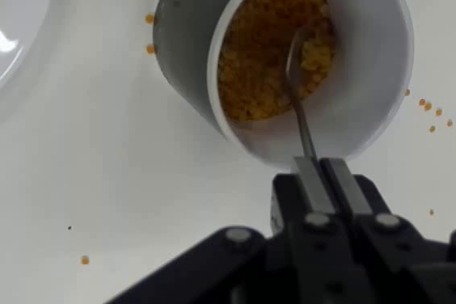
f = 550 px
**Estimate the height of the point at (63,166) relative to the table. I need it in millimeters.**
0 millimetres.

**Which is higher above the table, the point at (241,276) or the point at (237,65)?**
The point at (241,276).

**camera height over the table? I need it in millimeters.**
283 millimetres.

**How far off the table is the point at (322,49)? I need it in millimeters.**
49 millimetres.

